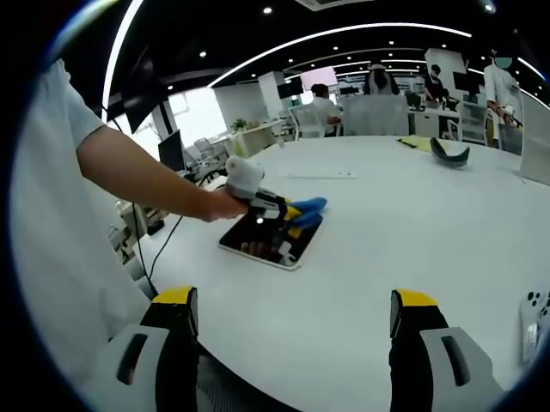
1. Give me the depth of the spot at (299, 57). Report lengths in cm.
421.3cm
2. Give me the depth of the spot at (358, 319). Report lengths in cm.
20.1cm
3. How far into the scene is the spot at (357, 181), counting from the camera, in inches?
20.5in
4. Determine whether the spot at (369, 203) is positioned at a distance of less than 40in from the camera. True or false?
True
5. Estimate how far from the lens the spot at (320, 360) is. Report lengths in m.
0.167m
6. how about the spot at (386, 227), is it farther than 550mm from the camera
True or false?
False
